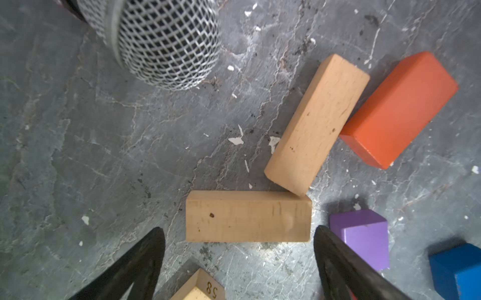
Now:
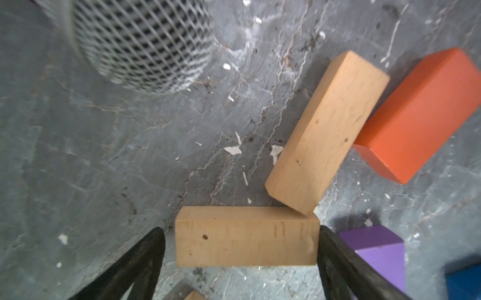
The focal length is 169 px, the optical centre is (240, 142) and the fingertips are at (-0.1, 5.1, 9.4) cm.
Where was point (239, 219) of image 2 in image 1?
[242, 200]
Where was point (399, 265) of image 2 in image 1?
[384, 243]
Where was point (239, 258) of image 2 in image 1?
[242, 234]
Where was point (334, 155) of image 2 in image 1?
[324, 143]
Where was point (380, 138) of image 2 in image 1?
[364, 129]
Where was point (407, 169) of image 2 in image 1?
[388, 156]
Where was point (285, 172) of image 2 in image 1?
[281, 158]
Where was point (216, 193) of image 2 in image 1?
[220, 179]
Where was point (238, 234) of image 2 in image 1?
[241, 213]
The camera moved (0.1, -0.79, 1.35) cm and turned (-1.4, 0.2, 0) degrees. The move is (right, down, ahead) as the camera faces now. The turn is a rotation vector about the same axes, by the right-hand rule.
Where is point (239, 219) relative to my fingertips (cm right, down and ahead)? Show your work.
In image 1: (242, 200)
Lens distortion: small
Without the rotation = (242, 200) rotated by (1.4, -0.2, 0) degrees = (241, 195)
Parallax in y = 195 − 219 = -24 px
Pixels from centre = 195 − 142 = 53 px
Depth = (focal length × move down − pixels from centre × move ahead) / parallax = (169 × (-0.79) − 53 × 1.35) / (-24) = (-133.51 − 71.55) / (-24) = -205.06 / (-24) = 8.5 cm
Right of the camera ≈ 0.0 cm
Down from the camera ≈ 3.7 cm
Offset = (right, down, depth) − fingertips = (0.0, 3.7, 8.5) − (-0.1, 5.1, 9.4) = (0.1, -1.4, -0.9) cm
Would closing now pinch that exact spot? maybe
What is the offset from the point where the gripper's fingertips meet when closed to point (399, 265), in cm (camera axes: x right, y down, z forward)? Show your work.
In image 1: (384, 243)
Lens distortion: small
Without the rotation = (384, 243) rotated by (1.4, -0.2, 0) degrees = (381, 237)
Parallax in y = 237 − 265 = -28 px
Pixels from centre = 237 − 142 = 95 px
Depth = (focal length × move down − pixels from centre × move ahead) / parallax = (169 × (-0.79) − 95 × 1.35) / (-28) = (-133.51 − 128.25) / (-28) = -261.76 / (-28) = 9.3 cm
Right of the camera ≈ 8.8 cm
Down from the camera ≈ 6.4 cm
Offset = (right, down, depth) − fingertips = (8.8, 6.4, 9.3) − (-0.1, 5.1, 9.4) = (8.9, 1.3, -0.1) cm
Would closing now pinch that exact spot? no
